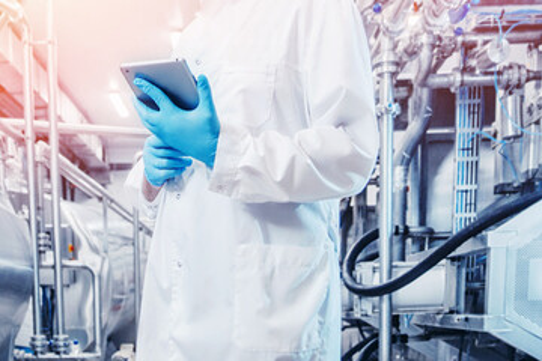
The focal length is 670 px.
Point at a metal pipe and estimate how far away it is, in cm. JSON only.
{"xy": [32, 194], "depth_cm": 199.2}
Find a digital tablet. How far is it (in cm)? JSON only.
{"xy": [164, 80], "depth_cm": 132.4}
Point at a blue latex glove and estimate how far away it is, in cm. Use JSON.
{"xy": [182, 121], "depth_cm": 131.8}
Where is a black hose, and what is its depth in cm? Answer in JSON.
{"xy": [438, 251], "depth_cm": 203.1}
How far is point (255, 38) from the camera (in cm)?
136.3
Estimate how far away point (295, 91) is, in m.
1.360
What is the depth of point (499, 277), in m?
1.857
